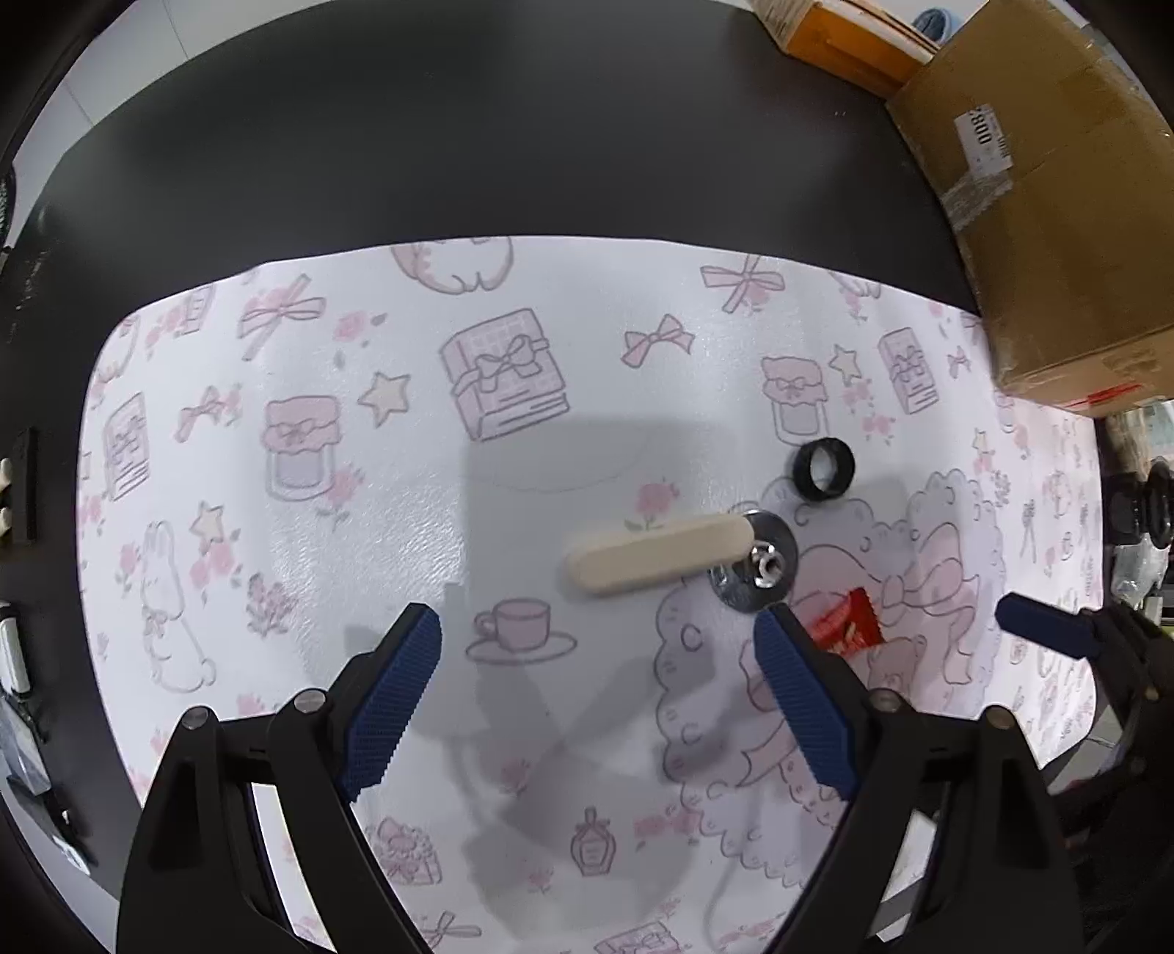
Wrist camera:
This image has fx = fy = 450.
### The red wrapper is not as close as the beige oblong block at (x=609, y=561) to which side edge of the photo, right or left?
left

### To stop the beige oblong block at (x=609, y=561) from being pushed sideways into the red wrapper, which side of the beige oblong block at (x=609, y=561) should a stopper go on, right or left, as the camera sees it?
right

